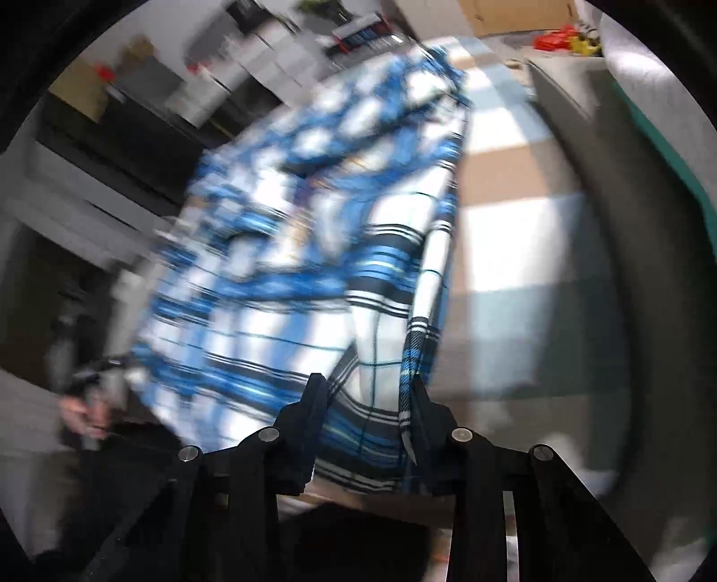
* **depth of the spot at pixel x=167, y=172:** 1492 millimetres
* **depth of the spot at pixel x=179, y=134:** 1203 millimetres
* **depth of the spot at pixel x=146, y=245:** 2072 millimetres
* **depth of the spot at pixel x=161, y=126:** 1102 millimetres
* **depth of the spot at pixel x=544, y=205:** 135 millimetres
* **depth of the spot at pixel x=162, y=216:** 1926 millimetres
